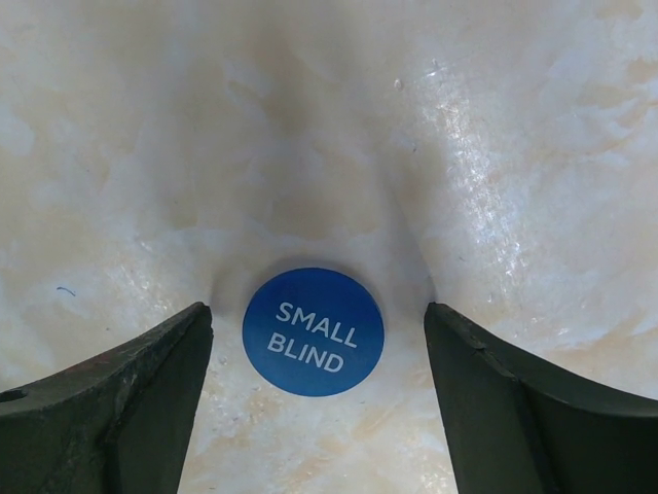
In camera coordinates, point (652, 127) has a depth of 0.130 meters.
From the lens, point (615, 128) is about 0.130 meters away.
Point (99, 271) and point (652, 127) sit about 0.181 meters from each other.
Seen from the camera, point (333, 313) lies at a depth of 0.150 meters.
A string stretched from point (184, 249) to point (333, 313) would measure 0.054 meters.
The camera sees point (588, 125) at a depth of 0.131 meters.
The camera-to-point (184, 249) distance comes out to 0.148 meters.
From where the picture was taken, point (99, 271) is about 0.152 meters away.
